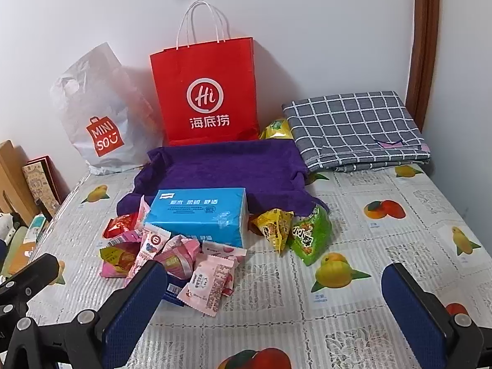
Width of the green snack packet located at (308,236) please. In cm, please. Round it.
=> 7
Can you tell me which is farther away, the white bag located at (105,116) or the grey checked cloth located at (368,129)?
=> grey checked cloth
Which is nearer in depth, the yellow packet located at (273,223) or the red bag located at (204,82)?
=> yellow packet
please estimate depth for the purple towel located at (271,171)
In cm, please. Round it.
=> 55
The green snack packet located at (308,236) is how far from the camera, in cm? Round it.
=> 36
